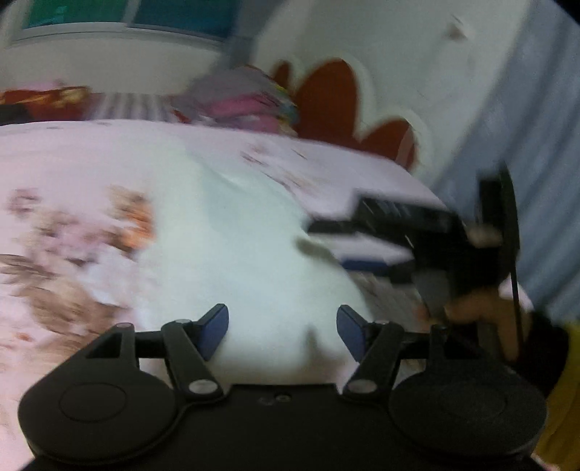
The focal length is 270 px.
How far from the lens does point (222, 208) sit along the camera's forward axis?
316 mm

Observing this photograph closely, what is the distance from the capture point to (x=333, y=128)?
129.3cm

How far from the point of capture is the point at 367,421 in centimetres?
4.7

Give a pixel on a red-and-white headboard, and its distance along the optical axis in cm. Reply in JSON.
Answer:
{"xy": [337, 105], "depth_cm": 125.3}

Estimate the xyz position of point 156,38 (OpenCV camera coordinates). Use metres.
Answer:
(-0.817, -1.324, 1.190)

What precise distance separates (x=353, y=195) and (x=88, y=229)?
45.4 cm

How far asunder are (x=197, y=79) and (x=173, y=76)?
0.747 feet

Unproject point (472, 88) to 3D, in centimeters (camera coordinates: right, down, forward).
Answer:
(74.8, -62.3, 73.0)

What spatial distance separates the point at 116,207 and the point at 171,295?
5.03 inches

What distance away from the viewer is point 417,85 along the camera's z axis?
92.9cm

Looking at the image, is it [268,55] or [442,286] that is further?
[268,55]

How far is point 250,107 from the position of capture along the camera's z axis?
1.224 metres

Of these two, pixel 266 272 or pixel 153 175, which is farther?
pixel 153 175

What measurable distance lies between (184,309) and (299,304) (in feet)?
0.352

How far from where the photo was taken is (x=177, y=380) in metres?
0.061

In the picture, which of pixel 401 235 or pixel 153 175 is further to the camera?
pixel 153 175

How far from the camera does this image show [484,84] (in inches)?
26.80

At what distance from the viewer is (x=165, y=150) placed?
373mm
